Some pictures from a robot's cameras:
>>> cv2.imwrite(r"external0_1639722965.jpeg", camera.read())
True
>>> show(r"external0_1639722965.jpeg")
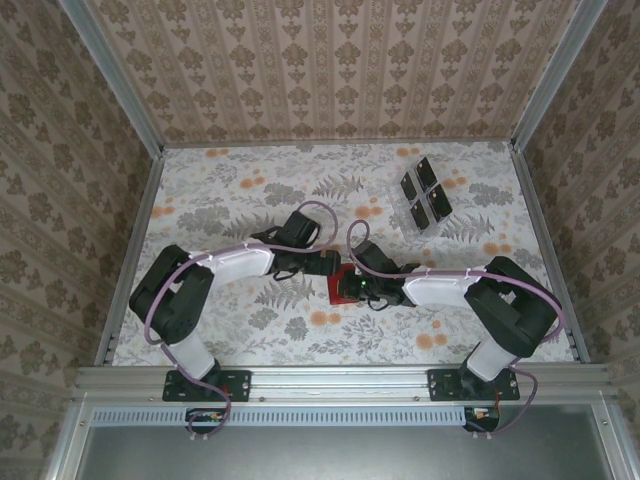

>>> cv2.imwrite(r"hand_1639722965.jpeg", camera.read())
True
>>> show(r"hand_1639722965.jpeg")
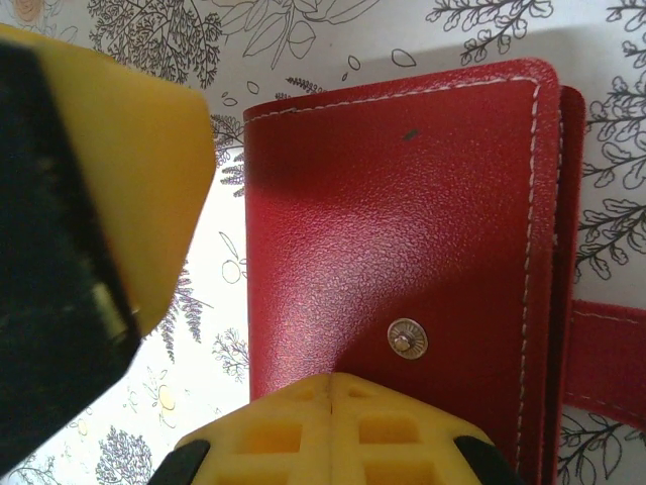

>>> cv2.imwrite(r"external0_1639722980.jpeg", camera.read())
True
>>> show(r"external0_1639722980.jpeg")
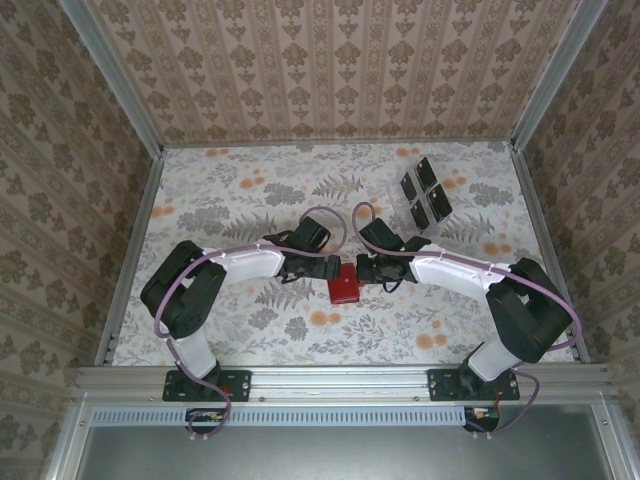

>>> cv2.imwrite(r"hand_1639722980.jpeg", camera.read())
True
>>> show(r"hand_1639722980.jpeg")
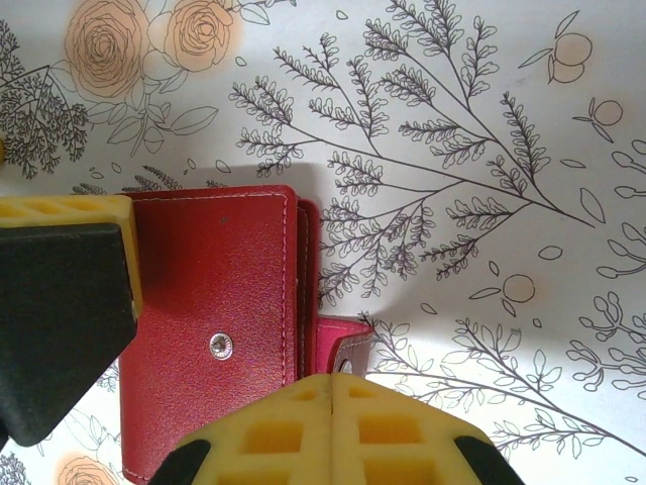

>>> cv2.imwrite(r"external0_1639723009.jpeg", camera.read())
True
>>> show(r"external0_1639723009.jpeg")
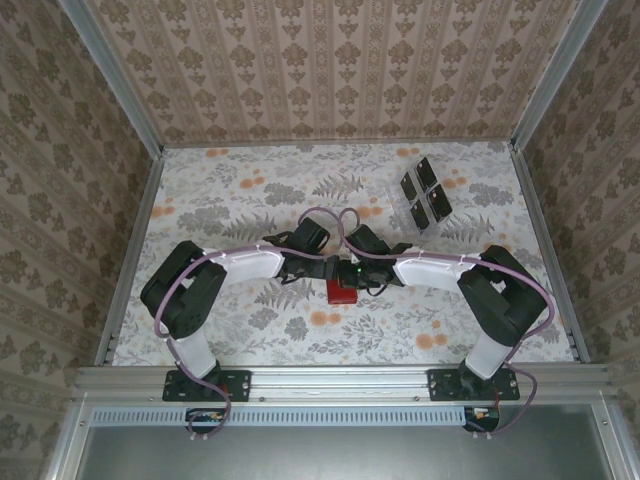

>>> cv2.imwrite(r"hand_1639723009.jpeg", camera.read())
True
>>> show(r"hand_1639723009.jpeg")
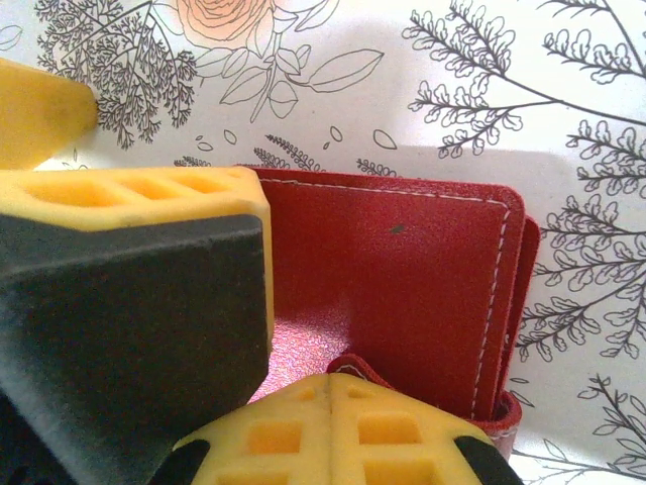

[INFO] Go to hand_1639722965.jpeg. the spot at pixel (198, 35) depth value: 12.9 cm.
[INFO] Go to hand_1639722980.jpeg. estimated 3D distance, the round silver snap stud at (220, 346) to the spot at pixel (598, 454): 12.1 cm.
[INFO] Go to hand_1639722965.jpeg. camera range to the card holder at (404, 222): 7.8 cm.
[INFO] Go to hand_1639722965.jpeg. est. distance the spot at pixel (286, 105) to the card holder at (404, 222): 3.8 cm.
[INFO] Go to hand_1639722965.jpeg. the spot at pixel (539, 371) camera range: 6.8 cm.
